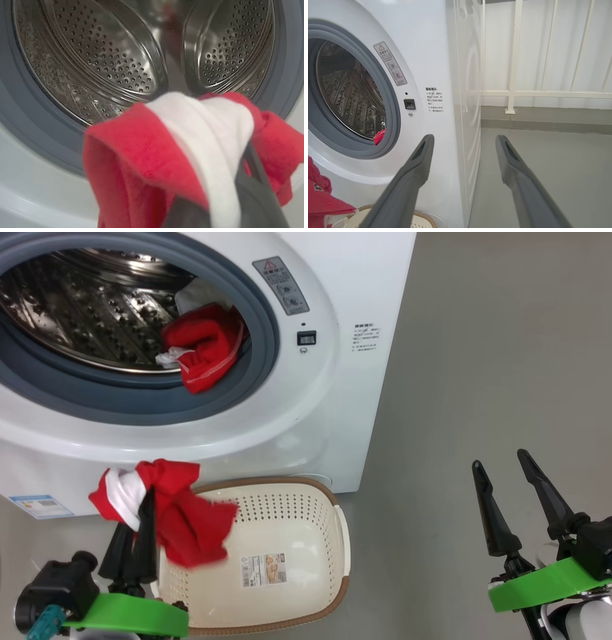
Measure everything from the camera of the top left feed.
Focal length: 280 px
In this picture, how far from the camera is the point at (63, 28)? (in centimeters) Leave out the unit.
65.2
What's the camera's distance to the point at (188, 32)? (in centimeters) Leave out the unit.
60.3
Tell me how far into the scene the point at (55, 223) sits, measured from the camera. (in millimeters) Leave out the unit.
382
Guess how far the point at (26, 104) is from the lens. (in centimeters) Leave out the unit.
33.3
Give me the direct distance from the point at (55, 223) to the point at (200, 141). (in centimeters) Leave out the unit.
36.0
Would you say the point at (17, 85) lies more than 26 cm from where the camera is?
Yep.
